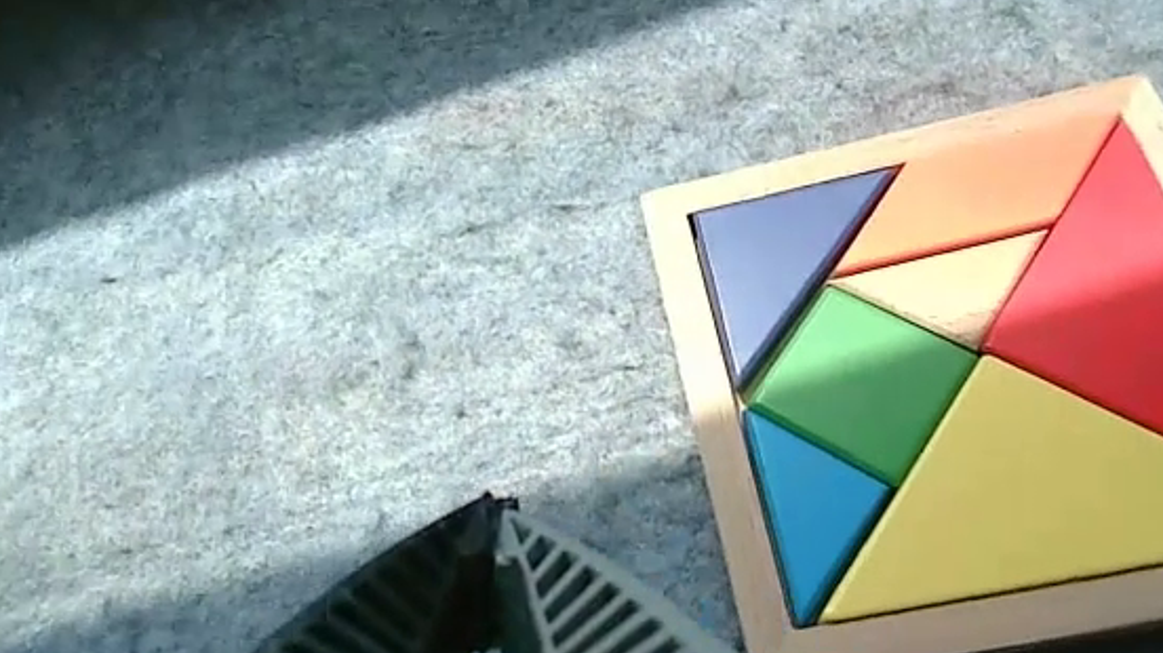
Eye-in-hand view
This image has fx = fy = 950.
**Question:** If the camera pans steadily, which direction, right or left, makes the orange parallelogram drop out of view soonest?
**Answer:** Left

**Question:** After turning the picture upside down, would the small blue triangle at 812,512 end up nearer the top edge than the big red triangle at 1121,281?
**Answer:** Yes

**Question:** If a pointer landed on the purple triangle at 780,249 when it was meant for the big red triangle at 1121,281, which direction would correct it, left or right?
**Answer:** Right

